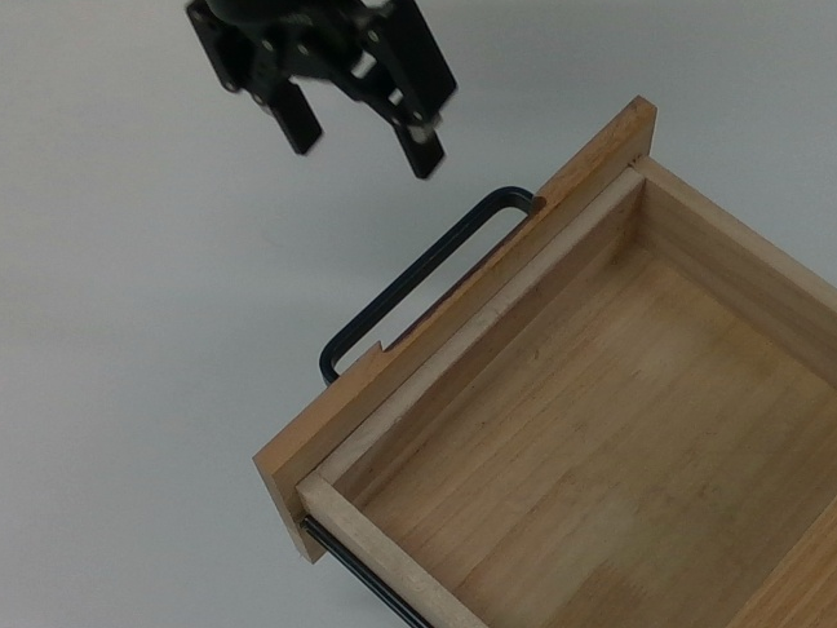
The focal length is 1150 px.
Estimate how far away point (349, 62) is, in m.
0.59
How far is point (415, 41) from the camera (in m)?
0.57
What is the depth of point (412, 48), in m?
0.57
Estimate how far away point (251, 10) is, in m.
0.55
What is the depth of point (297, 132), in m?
0.67
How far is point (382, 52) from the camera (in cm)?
55.8
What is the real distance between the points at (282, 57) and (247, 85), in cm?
5.7
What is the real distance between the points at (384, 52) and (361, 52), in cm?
4.1
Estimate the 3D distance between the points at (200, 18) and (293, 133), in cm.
8.4
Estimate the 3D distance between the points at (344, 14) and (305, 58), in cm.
3.1
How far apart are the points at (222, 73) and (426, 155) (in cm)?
13.0
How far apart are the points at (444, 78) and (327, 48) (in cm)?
6.1
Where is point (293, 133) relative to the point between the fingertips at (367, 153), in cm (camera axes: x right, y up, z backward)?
-4.4, 1.3, -0.8
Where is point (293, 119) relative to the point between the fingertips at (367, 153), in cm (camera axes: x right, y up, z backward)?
-4.3, 2.1, -0.5
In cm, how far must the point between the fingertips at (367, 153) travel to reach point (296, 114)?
4.8
